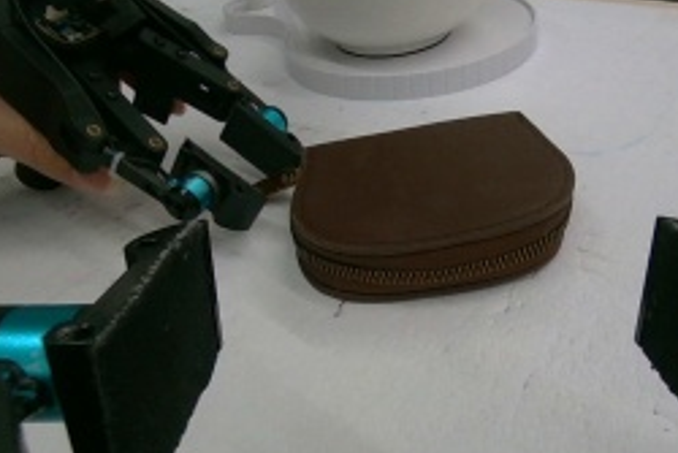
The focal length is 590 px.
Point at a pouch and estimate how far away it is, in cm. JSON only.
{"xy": [427, 204], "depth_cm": 21.1}
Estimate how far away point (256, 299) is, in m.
0.223
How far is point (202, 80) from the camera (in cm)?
26.0
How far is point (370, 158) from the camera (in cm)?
23.7
